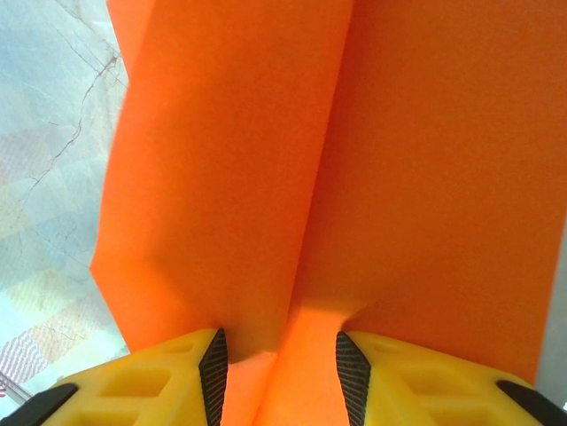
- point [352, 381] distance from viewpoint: 3.2 in
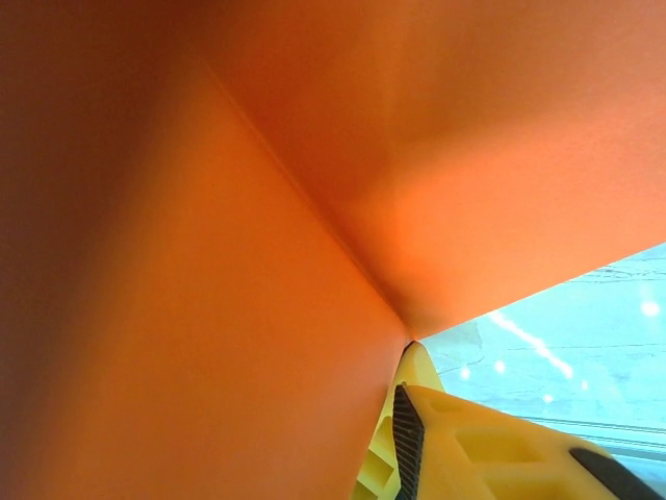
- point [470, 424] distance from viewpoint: 2.8 in
